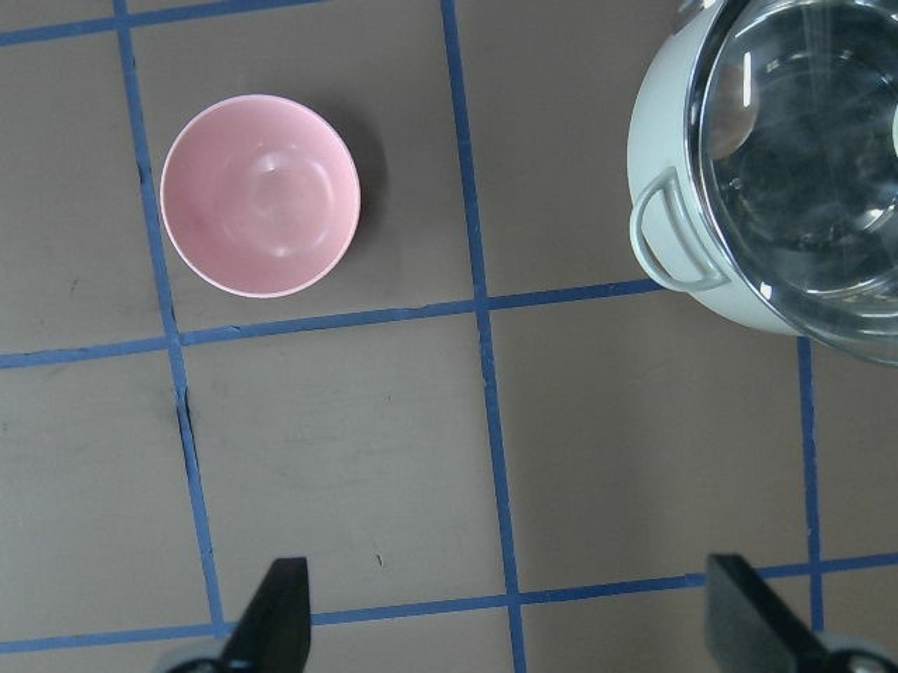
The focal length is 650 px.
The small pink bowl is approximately 13.5 centimeters in width.
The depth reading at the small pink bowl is 48.2 centimeters.
